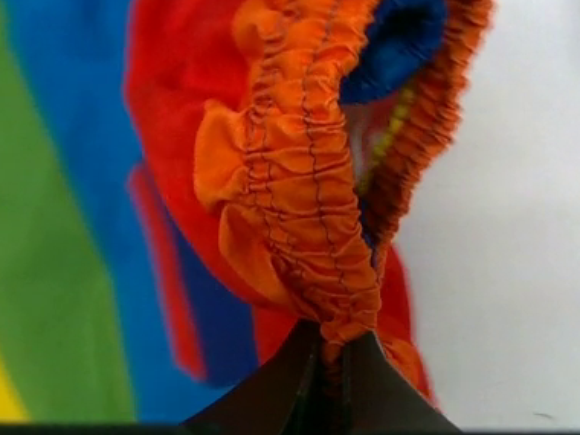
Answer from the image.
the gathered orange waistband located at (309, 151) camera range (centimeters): 11
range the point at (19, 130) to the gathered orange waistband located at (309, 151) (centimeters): 25
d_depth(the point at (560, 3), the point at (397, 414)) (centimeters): 22
